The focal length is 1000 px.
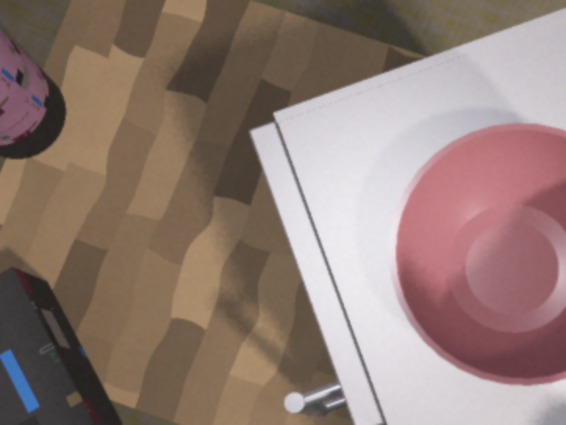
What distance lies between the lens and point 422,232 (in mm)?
458

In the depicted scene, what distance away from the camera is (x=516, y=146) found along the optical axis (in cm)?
44.8

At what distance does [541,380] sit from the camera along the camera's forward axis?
0.41 m

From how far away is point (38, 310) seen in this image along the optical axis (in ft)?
2.44

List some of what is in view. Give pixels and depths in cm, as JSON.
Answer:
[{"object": "bowl", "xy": [523, 253], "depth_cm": 46.5}]

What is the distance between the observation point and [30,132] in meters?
0.80
